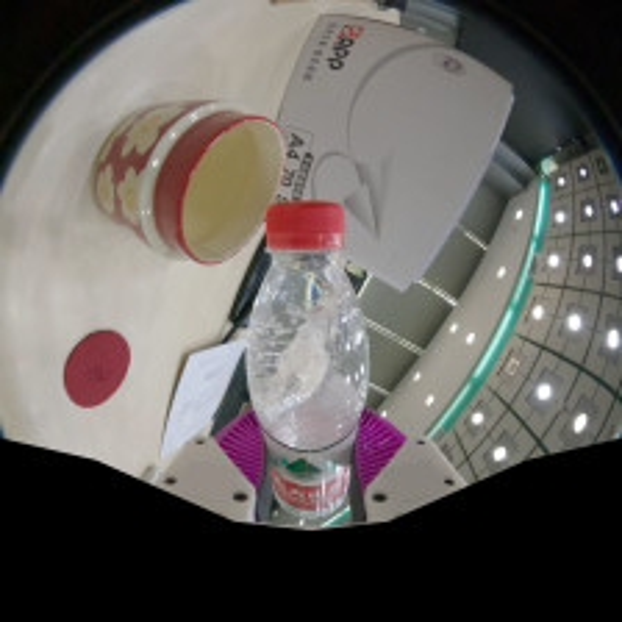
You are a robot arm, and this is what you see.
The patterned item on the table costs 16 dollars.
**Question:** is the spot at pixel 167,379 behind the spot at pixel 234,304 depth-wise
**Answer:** No.

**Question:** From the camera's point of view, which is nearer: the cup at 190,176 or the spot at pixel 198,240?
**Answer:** The cup at 190,176.

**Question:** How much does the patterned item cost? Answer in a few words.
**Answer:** 16 dollars

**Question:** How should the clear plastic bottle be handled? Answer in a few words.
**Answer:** Gently, to avoid crushing it

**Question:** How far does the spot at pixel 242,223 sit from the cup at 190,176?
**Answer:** 6.5 cm.

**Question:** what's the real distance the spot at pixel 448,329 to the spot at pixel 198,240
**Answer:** 501.5 cm.

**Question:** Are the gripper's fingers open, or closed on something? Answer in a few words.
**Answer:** Closed on an object

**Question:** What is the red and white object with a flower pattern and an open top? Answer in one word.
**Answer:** Cup

